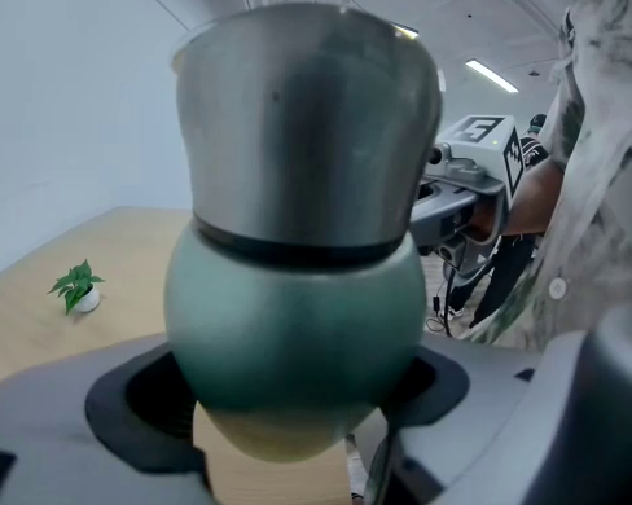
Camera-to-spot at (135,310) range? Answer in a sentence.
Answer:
Its depth is about 31.8 centimeters.
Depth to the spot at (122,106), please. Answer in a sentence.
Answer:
That's 61.1 centimeters.
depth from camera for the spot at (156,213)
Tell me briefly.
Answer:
77.6 centimeters.
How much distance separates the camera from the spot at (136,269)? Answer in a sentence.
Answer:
The depth is 41.8 centimeters.
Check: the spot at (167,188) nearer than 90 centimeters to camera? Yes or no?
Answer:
no
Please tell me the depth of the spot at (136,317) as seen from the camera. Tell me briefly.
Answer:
Somewhere near 30.4 centimeters.
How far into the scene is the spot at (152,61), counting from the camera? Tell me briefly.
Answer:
Maybe 67.7 centimeters.
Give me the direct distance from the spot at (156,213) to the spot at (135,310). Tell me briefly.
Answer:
About 70.0 centimeters.
